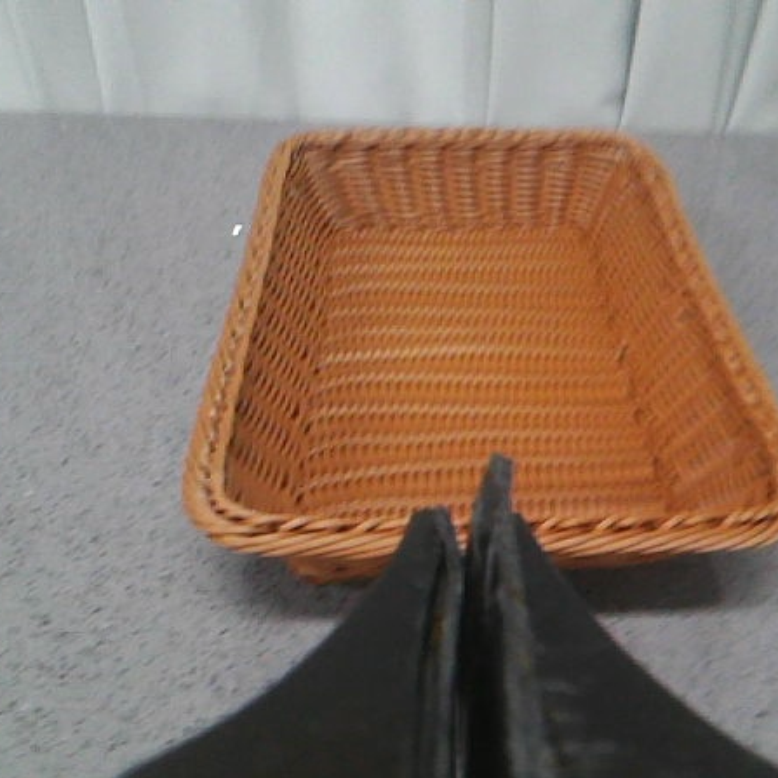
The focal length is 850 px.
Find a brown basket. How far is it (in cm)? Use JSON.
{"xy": [458, 295], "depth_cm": 51.8}
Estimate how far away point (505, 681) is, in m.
0.08
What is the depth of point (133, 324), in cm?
50.2
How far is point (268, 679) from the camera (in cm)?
33.6
